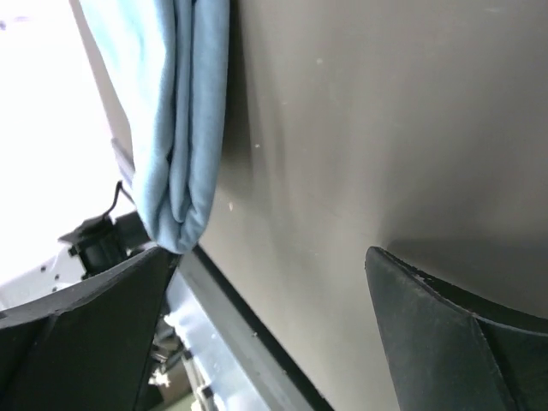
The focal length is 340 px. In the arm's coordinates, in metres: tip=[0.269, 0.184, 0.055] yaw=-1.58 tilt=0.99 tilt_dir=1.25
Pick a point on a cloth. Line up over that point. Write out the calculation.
Cloth: at (163, 47)
Spot straight below the gripper: (339, 220)
Gap right in the image ≈ -0.099 m
Gap up in the image ≈ 0.070 m
Image right, in the arm's axes = (cos(yaw), sin(yaw)) = (cos(-1.58), sin(-1.58)) = (-0.009, -1.000)
Image up, in the arm's axes = (-sin(yaw), cos(yaw)) = (1.000, -0.009)
Move = gap right · image right + gap up · image up = -0.099 · (-0.009, -1.000) + 0.070 · (1.000, -0.009) = (0.071, 0.098) m
Goal = tip + move = (0.269, 0.184) + (0.071, 0.098) = (0.340, 0.282) m
Length of the move = √(0.071² + 0.098²) = 0.121 m
Already lined up (within 0.02 m)? 0.121 ≥ 0.02, so no
